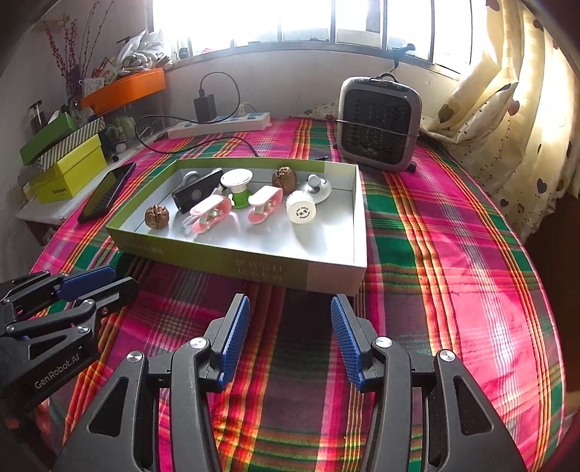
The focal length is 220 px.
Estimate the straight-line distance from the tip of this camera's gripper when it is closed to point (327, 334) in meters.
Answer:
0.037

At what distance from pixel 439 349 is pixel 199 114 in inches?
23.15

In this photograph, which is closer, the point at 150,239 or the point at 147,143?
the point at 150,239

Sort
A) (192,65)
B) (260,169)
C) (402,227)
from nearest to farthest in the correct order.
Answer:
(402,227) < (260,169) < (192,65)

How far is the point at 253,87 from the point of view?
50.3cm

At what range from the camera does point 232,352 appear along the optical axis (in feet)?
0.264

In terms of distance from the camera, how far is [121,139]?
0.457 m

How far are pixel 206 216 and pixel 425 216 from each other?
9.46 inches

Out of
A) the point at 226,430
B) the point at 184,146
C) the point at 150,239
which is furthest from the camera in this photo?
the point at 184,146

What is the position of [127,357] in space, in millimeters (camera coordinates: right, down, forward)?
(-61, 43, 60)

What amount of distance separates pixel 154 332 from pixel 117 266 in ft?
0.326

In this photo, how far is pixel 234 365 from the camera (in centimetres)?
8.0

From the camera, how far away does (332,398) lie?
4.28 inches

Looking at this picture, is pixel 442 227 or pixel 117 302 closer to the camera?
pixel 117 302

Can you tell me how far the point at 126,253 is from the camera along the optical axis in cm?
19.4

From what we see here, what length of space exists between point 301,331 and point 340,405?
57 mm

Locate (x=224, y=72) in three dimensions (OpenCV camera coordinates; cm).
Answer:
(-18.0, -48.4, 47.7)

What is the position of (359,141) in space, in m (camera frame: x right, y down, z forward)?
(0.101, -0.144, 0.280)

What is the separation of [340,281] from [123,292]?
0.499ft

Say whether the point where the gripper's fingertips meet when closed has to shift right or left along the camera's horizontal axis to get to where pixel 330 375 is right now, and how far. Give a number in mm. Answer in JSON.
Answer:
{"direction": "right", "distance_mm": 25}

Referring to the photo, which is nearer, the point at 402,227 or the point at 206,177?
the point at 402,227

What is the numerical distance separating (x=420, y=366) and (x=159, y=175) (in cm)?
30.6

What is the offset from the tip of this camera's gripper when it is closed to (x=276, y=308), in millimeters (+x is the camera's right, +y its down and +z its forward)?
(-10, 10, 26)

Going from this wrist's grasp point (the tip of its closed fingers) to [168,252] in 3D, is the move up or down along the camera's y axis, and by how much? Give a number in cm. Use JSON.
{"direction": "up", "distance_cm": 2.9}

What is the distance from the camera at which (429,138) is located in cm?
43.2

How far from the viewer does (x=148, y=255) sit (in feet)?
0.587

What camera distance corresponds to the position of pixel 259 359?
0.421 feet
